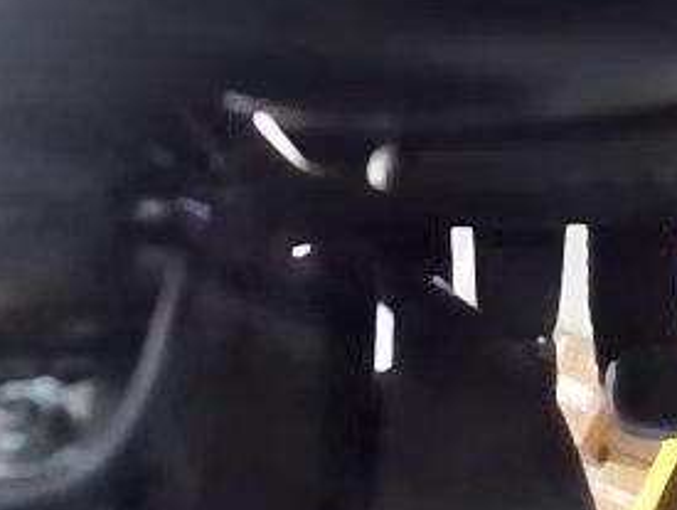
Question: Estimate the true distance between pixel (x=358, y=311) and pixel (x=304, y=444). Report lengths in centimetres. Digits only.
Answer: 1.8

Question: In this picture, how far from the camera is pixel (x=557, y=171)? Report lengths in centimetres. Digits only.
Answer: 6.1

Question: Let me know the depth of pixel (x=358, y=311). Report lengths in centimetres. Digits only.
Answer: 7.5

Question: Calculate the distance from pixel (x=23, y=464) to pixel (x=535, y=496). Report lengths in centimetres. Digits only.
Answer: 4.5

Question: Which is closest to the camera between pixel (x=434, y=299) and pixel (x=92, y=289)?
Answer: pixel (x=92, y=289)

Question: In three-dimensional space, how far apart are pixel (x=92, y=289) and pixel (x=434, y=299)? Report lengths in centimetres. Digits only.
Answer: 4.1

